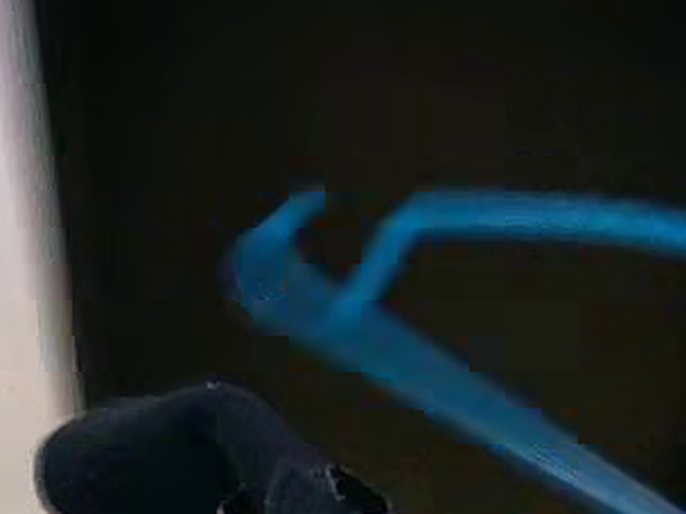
Seen from the camera, pixel 170,406 lies at a depth of 11.9 centimeters.
The camera sees pixel 122,413 at a depth of 12.6 centimeters.
In the real scene, the black cloth at 174,458 and pixel 141,503 are separated by 1.1 centimeters, point to point.
The black cloth at 174,458 lies at roughly 11.7 centimeters from the camera.
